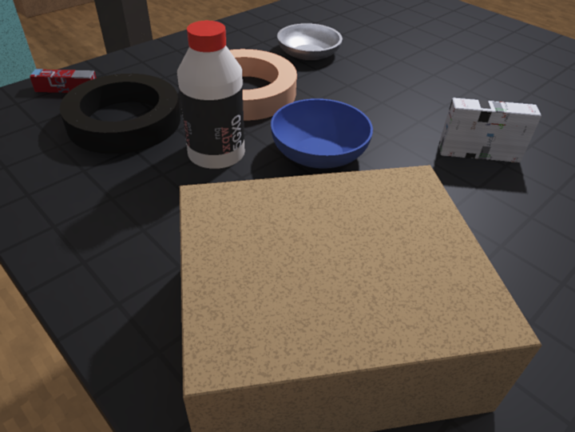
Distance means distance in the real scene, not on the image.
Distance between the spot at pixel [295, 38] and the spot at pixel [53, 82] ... 30.1 cm
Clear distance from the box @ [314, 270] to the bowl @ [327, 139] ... 7.4 cm
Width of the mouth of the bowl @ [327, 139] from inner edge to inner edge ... 9.0 cm
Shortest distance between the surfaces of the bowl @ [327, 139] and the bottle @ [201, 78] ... 2.5 cm
